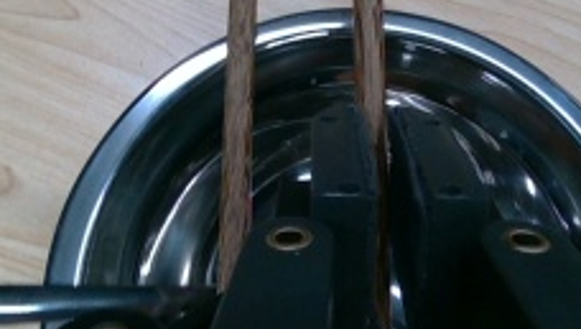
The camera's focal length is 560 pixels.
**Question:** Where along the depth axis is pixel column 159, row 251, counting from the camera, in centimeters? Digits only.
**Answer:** 14.3

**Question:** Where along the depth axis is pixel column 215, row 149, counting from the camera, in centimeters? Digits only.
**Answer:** 14.9

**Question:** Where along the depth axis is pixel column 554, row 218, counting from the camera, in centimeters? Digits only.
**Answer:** 14.0

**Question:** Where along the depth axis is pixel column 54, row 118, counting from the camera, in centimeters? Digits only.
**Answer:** 19.4

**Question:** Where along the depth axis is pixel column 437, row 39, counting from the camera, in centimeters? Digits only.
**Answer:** 14.2

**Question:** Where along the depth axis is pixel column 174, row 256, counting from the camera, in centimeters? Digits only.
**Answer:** 14.6

